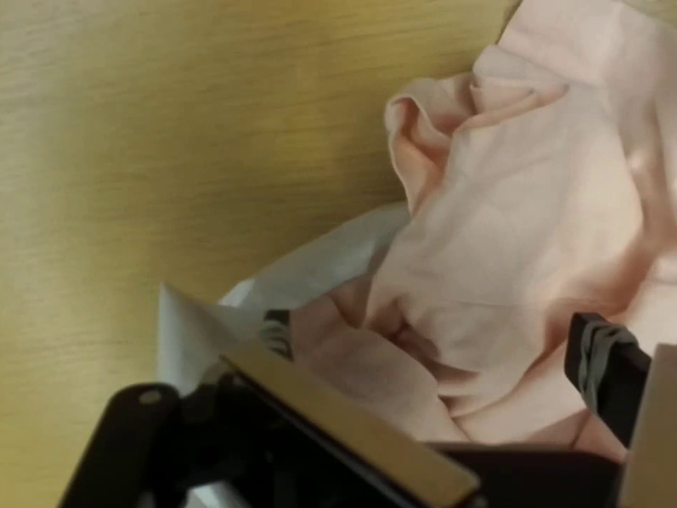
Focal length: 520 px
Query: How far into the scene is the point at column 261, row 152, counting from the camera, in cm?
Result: 22.6 cm
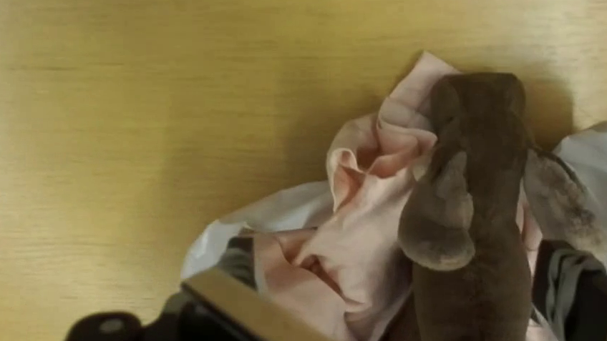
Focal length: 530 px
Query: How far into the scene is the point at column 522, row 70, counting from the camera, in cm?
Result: 29.4 cm
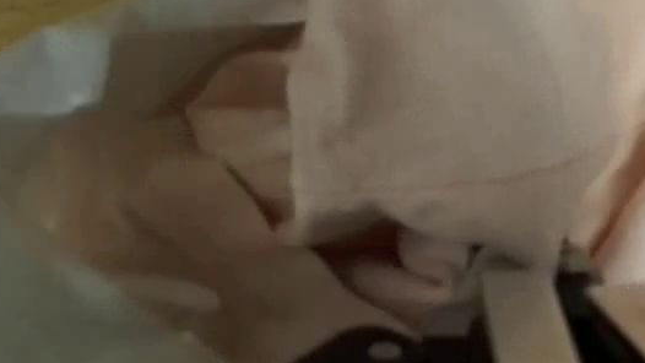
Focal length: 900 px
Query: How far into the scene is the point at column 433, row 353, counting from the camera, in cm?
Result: 12.6 cm
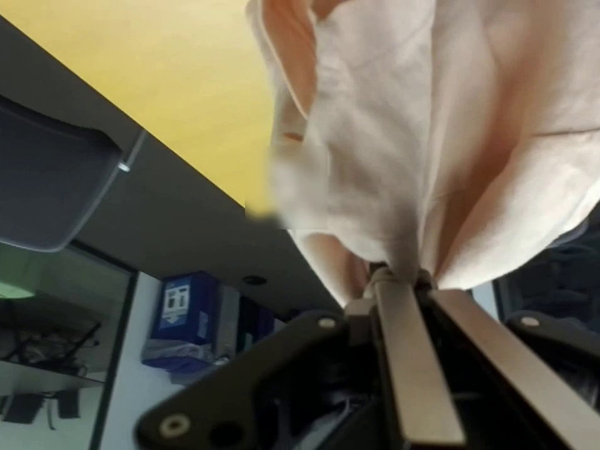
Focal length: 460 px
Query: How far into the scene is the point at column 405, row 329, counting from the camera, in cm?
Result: 11.3 cm
